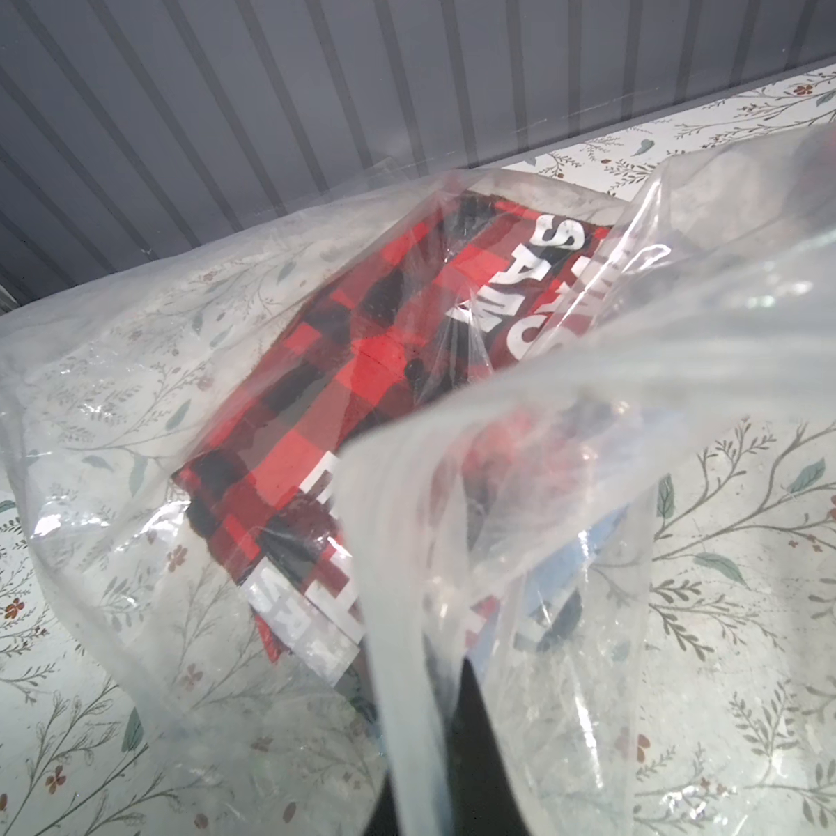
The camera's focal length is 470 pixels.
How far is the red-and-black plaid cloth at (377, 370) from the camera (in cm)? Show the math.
Physical size ≈ 25.7 cm
Edges: (227, 570), (506, 201)
Size in the image = √((506 − 227)² + (570 − 201)²) = 463 px
Depth = focal length × physical size / size in the image = 470 × 25.7 / 463 = 26.1 cm
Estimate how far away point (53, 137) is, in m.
0.434
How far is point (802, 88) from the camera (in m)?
0.433
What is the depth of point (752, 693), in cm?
22.0
